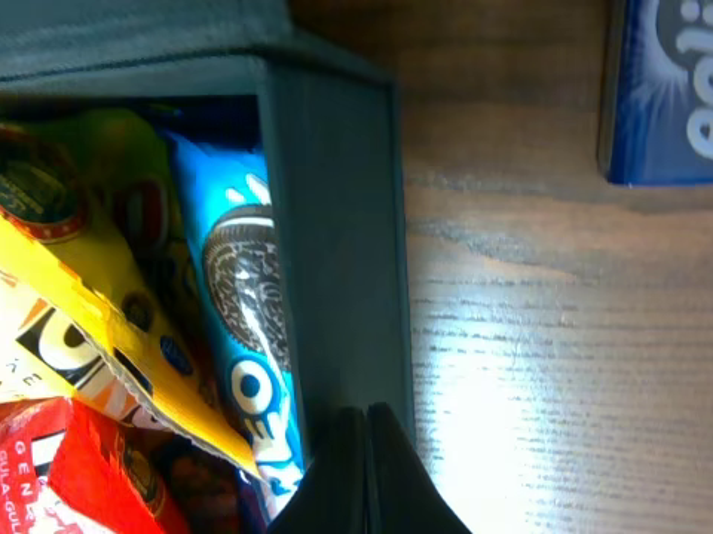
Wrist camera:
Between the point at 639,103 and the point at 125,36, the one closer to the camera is the point at 125,36.
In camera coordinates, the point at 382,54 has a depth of 13.3cm.
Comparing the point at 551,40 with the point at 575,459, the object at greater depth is the point at 575,459.
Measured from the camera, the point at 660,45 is 9.8cm away.
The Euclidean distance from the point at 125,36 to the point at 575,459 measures 16.7cm.
